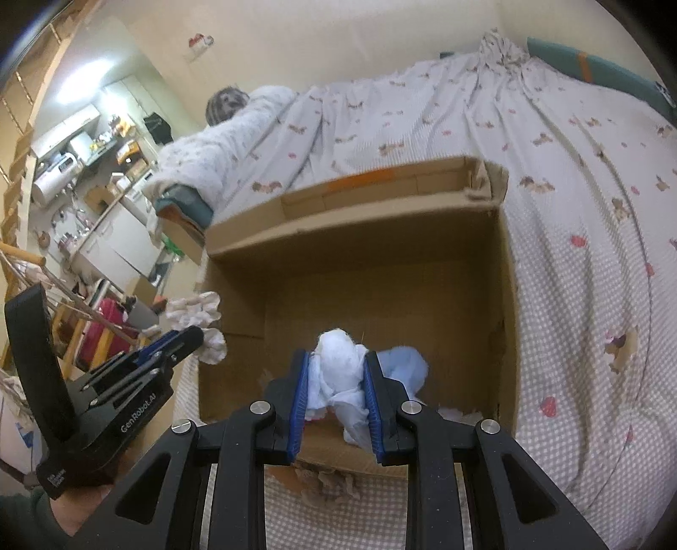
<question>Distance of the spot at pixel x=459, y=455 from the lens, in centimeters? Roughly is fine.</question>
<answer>6 cm from the camera.</answer>
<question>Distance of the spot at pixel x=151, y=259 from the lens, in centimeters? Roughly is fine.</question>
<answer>223 cm from the camera.</answer>
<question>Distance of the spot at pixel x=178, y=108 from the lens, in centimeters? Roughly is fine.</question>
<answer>235 cm from the camera.</answer>
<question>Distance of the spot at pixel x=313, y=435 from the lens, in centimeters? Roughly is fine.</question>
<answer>22 cm from the camera.</answer>
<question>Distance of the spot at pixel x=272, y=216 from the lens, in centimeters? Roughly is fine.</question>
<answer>38 cm from the camera.</answer>
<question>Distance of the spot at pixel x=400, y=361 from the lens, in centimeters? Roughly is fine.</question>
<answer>20 cm from the camera.</answer>
